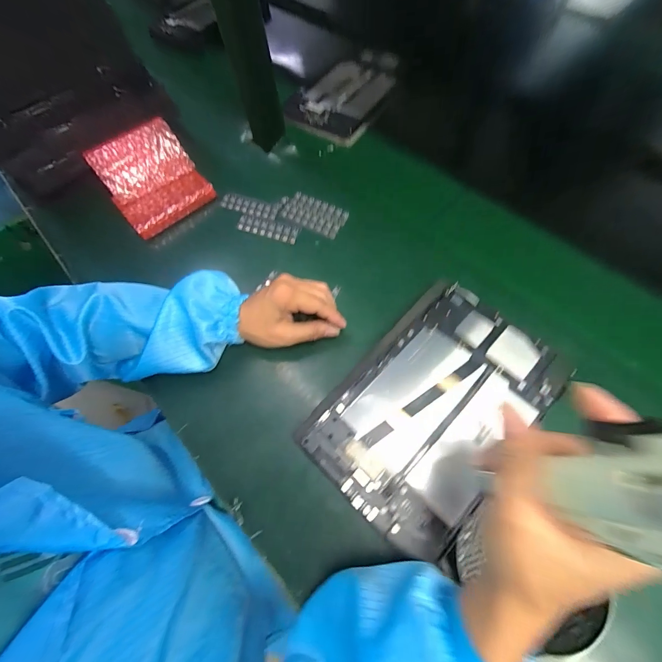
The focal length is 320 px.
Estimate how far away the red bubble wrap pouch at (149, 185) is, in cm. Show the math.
Opposite edges: (121, 133), (180, 221)
Actual size ≈ 15.5 cm
Size in pixels = sqrt((180 - 121)^2 + (221 - 133)^2) = 106 px
Depth = focal length * actual size / size in pixels = 320 * 15.5 / 106 = 46.8 cm
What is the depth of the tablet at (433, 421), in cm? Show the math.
Opposite edges: (498, 312), (357, 512)
Actual size ≈ 23.7 cm
Size in pixels = sqrt((498 - 357)^2 + (512 - 312)^2) = 245 px
Depth = focal length * actual size / size in pixels = 320 * 23.7 / 245 = 31.0 cm
